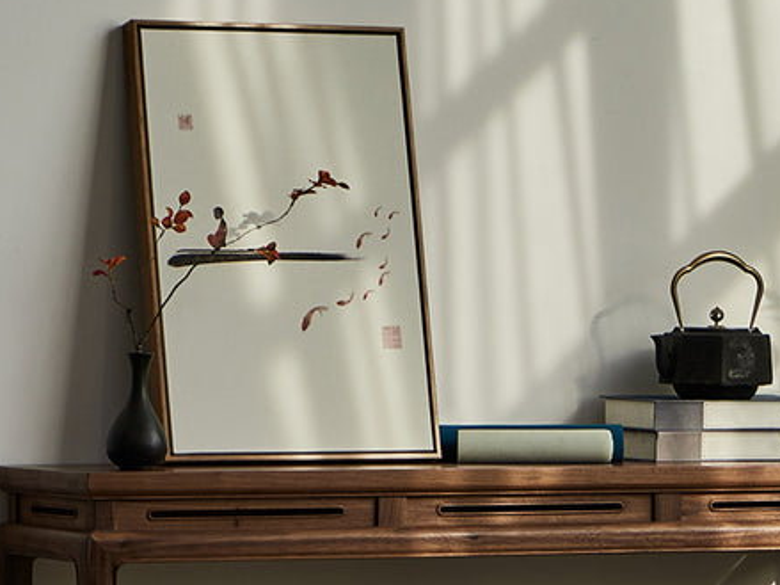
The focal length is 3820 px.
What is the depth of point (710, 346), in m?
6.96
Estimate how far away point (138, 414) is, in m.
6.21
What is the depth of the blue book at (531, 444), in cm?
660.9
